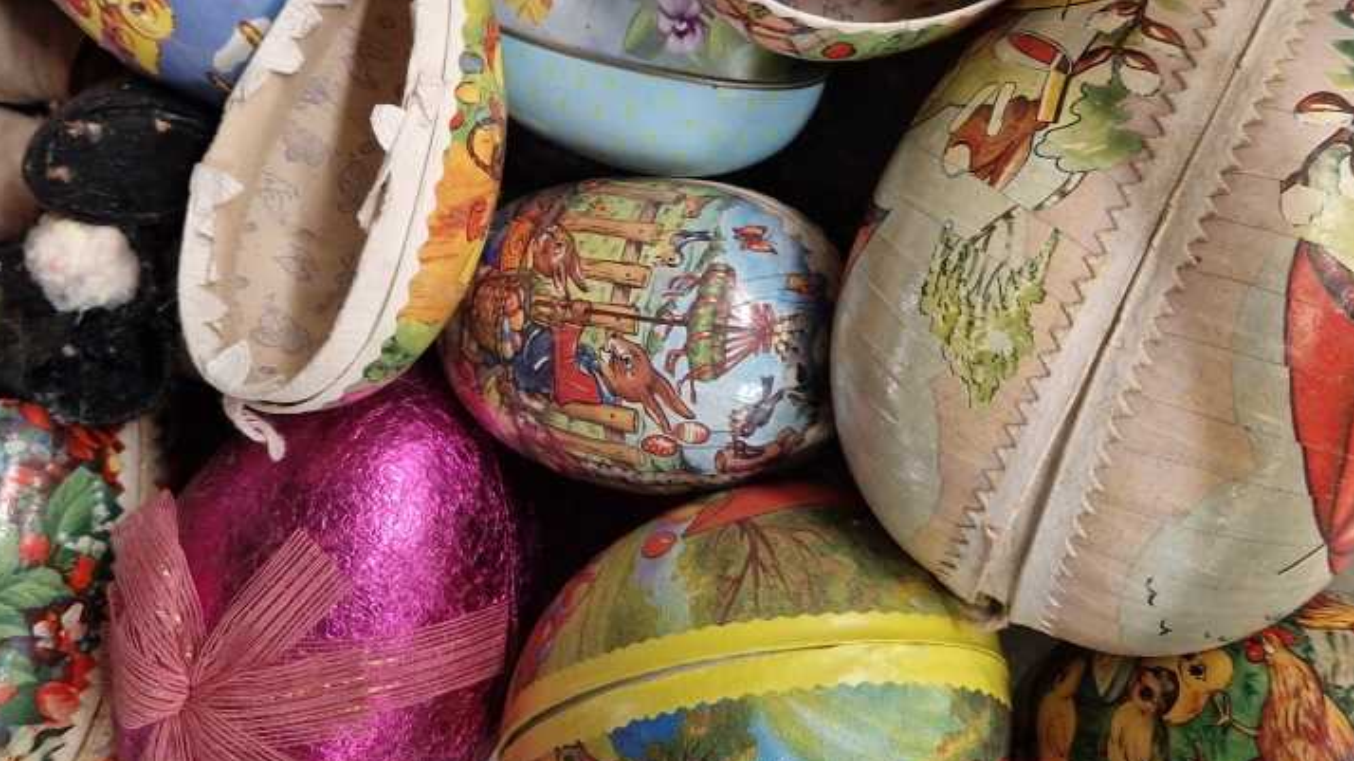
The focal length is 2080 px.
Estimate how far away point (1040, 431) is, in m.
0.413
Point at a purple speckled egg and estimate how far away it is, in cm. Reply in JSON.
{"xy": [397, 579], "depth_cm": 48.3}
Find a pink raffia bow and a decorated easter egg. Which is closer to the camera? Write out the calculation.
Pink raffia bow: pixel (253, 689), depth ≈ 47.9 cm
Decorated easter egg: pixel (1167, 283), depth ≈ 40.5 cm
Compare the depths: 40.5 < 47.9
Closer: decorated easter egg
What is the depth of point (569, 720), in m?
0.457
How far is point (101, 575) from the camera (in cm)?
51.8
